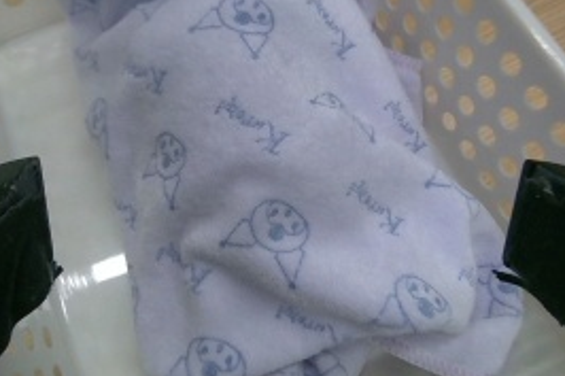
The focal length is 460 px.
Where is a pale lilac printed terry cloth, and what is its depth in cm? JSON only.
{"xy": [315, 249], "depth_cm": 15.3}
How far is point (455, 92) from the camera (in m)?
0.197
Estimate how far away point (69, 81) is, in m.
0.244
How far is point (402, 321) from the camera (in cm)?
15.0
